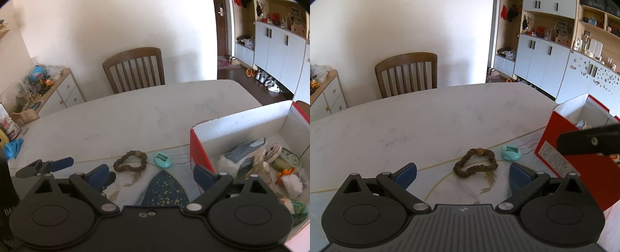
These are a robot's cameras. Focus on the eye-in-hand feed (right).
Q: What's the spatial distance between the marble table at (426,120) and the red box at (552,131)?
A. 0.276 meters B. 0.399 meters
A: A
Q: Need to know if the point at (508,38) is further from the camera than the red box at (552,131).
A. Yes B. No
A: A
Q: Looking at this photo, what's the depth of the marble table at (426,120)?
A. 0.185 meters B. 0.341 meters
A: B
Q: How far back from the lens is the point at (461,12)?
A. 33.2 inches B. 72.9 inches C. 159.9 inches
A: A
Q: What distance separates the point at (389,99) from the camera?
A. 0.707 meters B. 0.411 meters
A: B
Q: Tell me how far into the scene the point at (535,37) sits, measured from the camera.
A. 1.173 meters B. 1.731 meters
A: B
